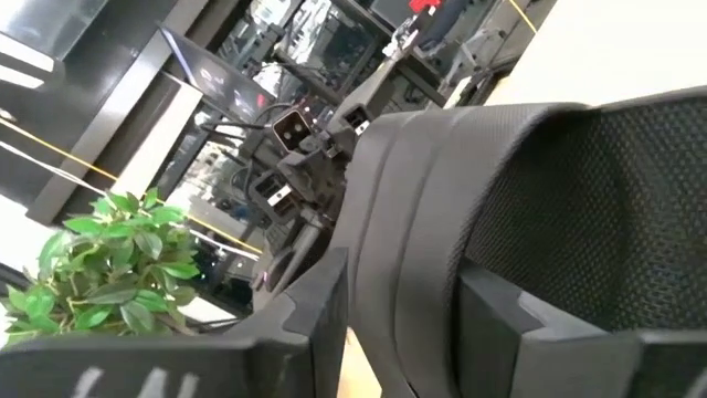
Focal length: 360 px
depth at pixel (445, 187) = 0.10 m
viewer distance to pixel (49, 76) = 2.08 m
Distance (pixel (50, 160), pixel (115, 53)) = 1.04 m
pixel (473, 23) → pixel (336, 168) length = 4.09 m
less depth (pixel (336, 168) vs pixel (473, 23)) = Pixel (336, 168)
